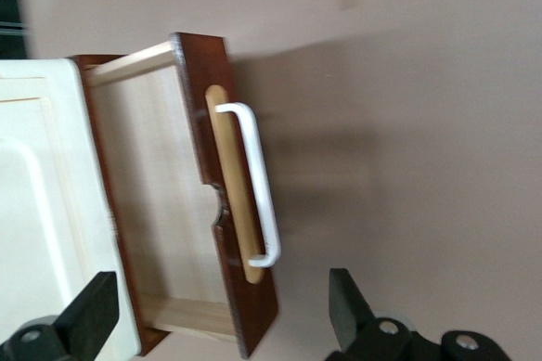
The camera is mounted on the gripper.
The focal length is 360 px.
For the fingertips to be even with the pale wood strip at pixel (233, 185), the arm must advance 15.9 centimetres.
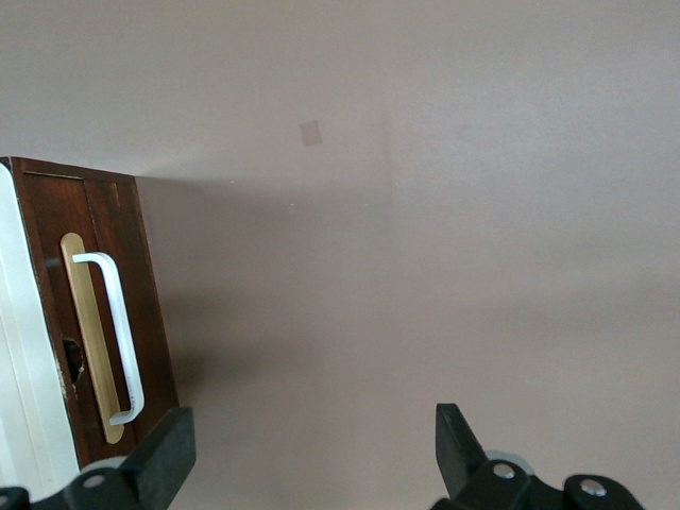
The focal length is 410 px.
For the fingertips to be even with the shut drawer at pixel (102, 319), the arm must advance 22.9 centimetres.
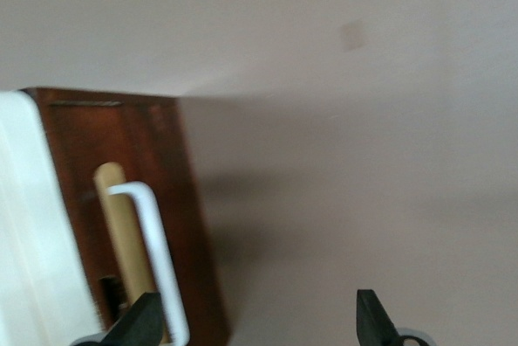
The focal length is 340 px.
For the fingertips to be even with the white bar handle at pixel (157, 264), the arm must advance 13.2 centimetres.
